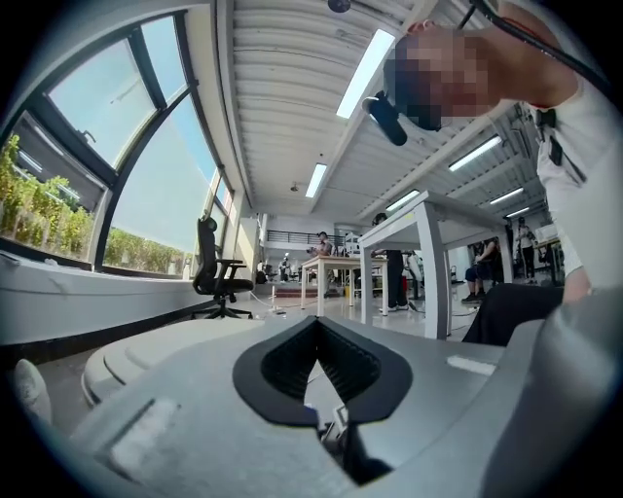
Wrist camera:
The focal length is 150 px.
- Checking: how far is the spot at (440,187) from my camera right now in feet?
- About 10.4 feet from the camera.
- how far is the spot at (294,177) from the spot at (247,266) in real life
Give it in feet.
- Roughly 7.7 feet.
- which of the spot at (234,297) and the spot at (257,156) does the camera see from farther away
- Probably the spot at (257,156).
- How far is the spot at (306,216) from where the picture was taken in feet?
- Close to 16.3 feet.
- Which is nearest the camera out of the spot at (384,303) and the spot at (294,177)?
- Closer: the spot at (384,303)
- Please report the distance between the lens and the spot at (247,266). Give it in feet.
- Close to 9.8 feet.
